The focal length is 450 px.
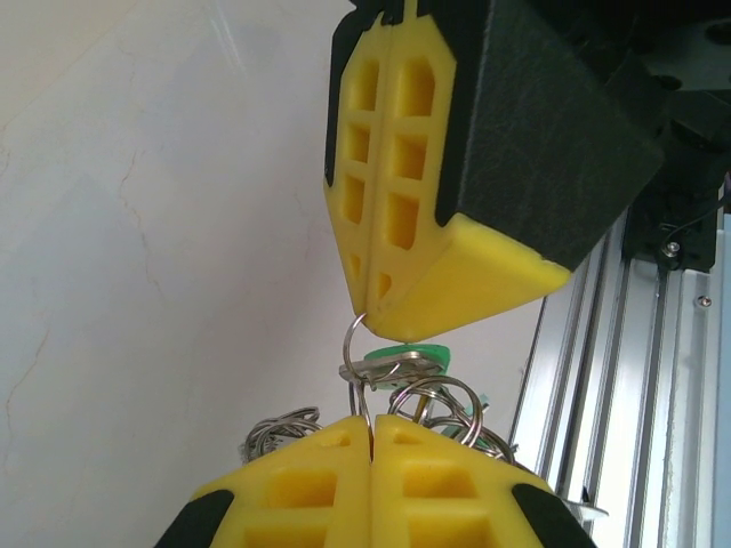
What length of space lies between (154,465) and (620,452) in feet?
1.155

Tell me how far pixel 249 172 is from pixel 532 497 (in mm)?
484

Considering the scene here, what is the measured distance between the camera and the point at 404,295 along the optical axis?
0.283 ft

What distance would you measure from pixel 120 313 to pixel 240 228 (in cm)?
13.9

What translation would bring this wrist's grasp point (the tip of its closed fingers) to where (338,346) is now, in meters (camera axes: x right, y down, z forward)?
(-0.025, 0.027, 0.290)

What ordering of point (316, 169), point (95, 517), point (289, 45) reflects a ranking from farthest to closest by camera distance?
point (289, 45), point (316, 169), point (95, 517)

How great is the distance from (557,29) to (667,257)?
0.378 metres

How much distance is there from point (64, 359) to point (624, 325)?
49.1cm

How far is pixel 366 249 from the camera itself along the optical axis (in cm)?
9.9

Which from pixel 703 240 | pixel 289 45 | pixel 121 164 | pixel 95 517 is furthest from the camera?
pixel 289 45

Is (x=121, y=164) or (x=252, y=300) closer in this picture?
(x=252, y=300)

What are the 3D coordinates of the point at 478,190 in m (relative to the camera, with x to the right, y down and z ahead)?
(0.017, -0.013, 0.070)

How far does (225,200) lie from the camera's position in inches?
18.95

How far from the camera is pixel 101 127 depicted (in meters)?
0.567

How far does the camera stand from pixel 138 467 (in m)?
0.351

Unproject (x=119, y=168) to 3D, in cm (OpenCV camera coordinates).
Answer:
(-29.1, -12.4, 52.5)

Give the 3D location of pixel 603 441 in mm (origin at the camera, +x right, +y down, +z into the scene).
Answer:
(174, 123, 327)

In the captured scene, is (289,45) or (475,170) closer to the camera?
(475,170)

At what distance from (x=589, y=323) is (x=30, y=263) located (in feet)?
1.808

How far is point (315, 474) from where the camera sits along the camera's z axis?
0.234 feet

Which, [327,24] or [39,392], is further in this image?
[327,24]

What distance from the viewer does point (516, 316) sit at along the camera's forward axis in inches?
15.03

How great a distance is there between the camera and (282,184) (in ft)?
1.587

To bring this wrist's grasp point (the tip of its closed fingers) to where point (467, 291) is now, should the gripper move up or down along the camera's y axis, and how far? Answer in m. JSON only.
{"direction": "up", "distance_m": 0.031}

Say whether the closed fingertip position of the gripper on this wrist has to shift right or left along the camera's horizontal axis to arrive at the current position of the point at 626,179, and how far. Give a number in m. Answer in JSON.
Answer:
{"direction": "right", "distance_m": 0.049}

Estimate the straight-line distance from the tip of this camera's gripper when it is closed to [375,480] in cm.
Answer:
2.7

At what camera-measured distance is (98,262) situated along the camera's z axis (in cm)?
45.8
